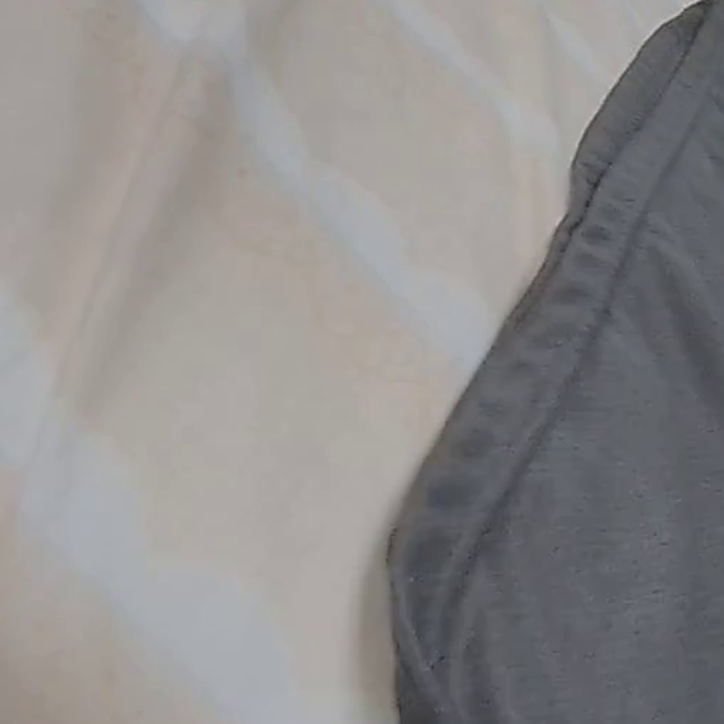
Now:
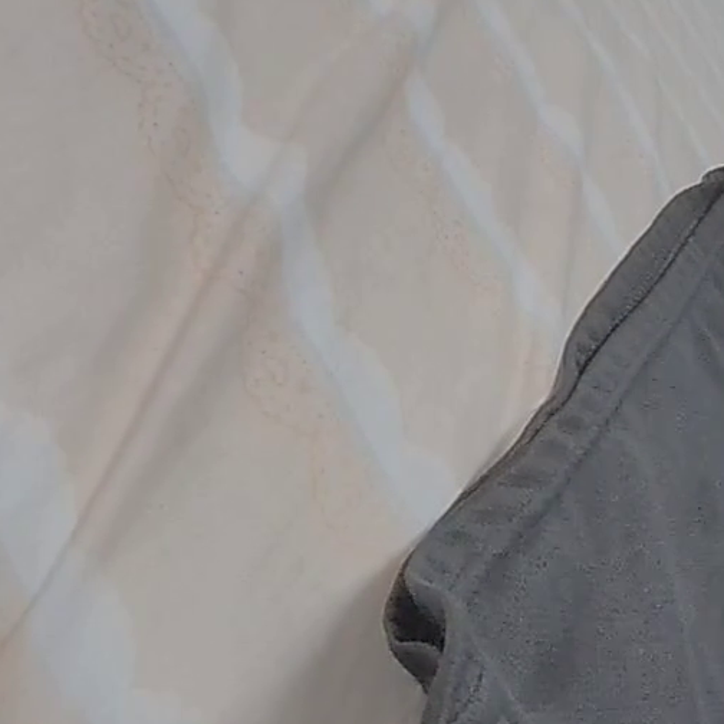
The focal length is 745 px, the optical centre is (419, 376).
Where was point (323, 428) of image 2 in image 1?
[319, 256]
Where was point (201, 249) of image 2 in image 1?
[148, 99]
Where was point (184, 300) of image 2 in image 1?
[138, 147]
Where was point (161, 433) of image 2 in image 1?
[136, 275]
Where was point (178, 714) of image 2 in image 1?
[210, 574]
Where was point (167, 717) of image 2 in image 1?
[197, 579]
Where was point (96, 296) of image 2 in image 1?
[42, 155]
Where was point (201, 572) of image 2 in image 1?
[208, 414]
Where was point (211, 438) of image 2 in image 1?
[193, 276]
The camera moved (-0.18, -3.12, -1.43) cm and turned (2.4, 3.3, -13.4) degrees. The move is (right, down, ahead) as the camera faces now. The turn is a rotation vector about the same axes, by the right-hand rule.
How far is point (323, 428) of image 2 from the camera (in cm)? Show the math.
Match in image 1: (319, 256)
Lens distortion: small
Corrected for the turn = (319, 256) rotated by (-2.4, -3.3, 13.4) degrees = (303, 262)
Shift in y = 262 - 428 = -166 px
Pixels from centre = 262 - 376 = -114 px
Depth = (focal length · move down - pixels from centre · move ahead) / shift = (745 · (-3.12) - (-114) · (-1.43)) / (-166) = (-2324.4 - 163.02) / (-166) = -2487.42 / (-166) = 15.0 cm
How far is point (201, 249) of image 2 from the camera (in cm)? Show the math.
Match in image 1: (148, 99)
Lens distortion: too large to triangulate
Depth by eye ≈ 14.0 cm
